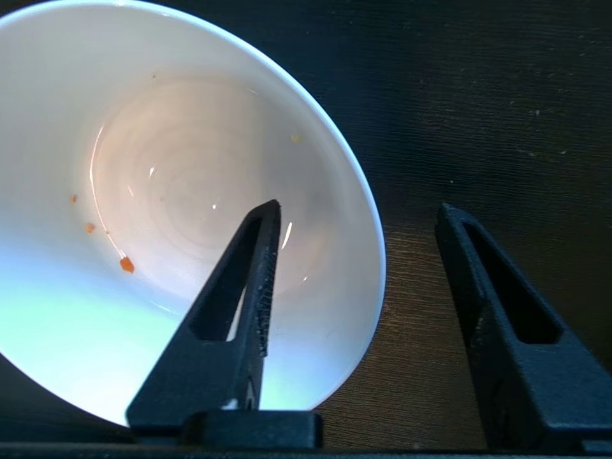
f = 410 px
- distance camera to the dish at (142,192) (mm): 135
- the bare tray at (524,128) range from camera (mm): 125
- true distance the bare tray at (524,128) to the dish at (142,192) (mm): 123
